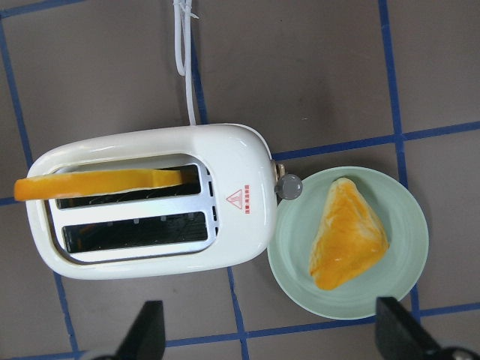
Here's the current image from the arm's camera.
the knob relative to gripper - Right: 3.2 centimeters / up: 3.8 centimeters / forward: 16.2 centimeters.
